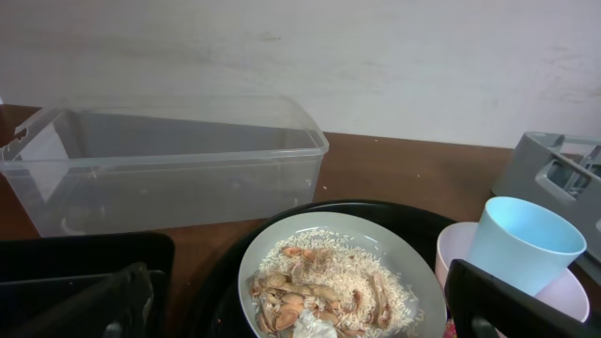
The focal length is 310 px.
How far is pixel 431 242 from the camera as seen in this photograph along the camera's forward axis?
371 mm

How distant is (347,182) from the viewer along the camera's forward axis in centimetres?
47.8

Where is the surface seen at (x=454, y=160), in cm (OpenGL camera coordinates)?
(29.6, 1.8, -58.7)

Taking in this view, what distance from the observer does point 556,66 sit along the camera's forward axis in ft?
1.905

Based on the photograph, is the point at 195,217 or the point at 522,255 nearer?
the point at 522,255

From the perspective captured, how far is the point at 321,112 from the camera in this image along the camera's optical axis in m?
0.616

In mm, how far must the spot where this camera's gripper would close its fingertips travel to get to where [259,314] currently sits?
188

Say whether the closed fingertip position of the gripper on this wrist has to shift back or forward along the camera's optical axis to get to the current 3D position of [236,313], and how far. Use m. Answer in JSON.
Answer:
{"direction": "forward", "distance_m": 0.166}

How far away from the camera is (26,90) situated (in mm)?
573

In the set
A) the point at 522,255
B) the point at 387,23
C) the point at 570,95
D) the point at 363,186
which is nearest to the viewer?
the point at 522,255

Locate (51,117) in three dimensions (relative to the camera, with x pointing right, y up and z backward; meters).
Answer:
(-0.295, 0.061, -0.355)

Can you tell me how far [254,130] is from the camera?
1.618 feet

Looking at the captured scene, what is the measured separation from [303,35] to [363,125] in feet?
0.700

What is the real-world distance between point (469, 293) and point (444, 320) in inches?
8.22

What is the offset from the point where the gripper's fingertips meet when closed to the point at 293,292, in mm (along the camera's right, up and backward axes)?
(-6, -72, -167)

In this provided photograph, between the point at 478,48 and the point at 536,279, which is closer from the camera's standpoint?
the point at 536,279

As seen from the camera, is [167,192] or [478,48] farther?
[478,48]

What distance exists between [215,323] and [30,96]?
0.616 metres

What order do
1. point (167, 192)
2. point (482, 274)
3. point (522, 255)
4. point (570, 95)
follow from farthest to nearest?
1. point (570, 95)
2. point (167, 192)
3. point (522, 255)
4. point (482, 274)

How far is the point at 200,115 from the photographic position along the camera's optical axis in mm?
464

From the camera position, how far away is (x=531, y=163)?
43.1 cm

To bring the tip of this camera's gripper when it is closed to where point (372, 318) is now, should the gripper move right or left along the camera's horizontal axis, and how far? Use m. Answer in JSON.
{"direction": "right", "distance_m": 0.062}

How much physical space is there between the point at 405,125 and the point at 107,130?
53.3 cm

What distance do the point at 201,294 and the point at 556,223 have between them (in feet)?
1.085

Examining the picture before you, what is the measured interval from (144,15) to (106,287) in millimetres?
574

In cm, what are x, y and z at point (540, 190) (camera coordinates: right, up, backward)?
(32.5, -2.8, -41.1)

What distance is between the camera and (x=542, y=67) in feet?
1.906
